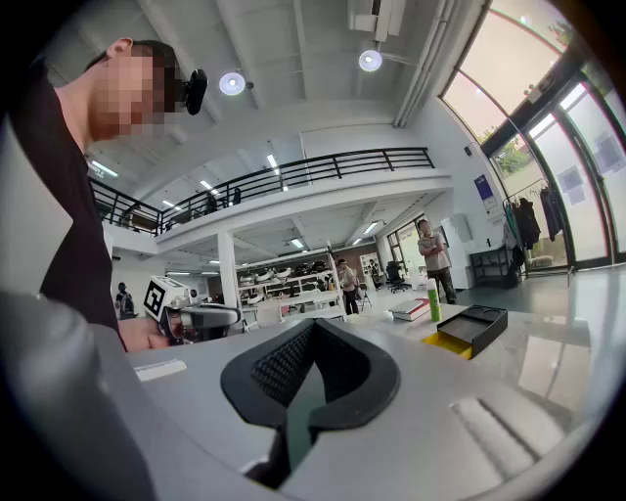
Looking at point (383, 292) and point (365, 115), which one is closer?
point (365, 115)

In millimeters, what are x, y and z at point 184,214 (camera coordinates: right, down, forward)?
(-3644, -866, 3235)

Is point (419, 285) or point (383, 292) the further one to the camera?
point (383, 292)

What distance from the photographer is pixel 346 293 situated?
353.0cm

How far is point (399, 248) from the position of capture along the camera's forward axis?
5.550 metres

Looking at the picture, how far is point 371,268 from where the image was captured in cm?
580.6

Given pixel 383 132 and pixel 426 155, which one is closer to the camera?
pixel 426 155

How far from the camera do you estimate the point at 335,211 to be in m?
3.675

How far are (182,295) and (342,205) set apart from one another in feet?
9.513

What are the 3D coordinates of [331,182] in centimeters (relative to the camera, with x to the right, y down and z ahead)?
(29.5, -122.3, 269.1)

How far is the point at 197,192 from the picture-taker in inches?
214.44

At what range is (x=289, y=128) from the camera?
10.799ft

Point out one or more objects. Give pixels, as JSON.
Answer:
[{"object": "box", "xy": [474, 326]}]

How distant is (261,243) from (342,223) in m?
2.792

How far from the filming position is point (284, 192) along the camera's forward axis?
2.693 meters

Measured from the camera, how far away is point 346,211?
12.409 feet

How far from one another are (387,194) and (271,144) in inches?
174.84

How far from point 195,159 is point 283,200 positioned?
3.316 metres
